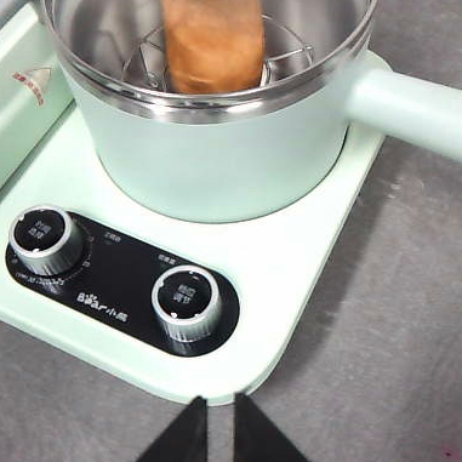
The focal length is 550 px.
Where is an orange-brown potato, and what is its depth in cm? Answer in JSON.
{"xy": [215, 34], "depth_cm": 25.6}
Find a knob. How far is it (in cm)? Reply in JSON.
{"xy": [45, 238], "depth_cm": 28.2}
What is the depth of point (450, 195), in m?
0.368
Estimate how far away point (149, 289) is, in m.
0.284
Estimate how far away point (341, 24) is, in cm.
28.0
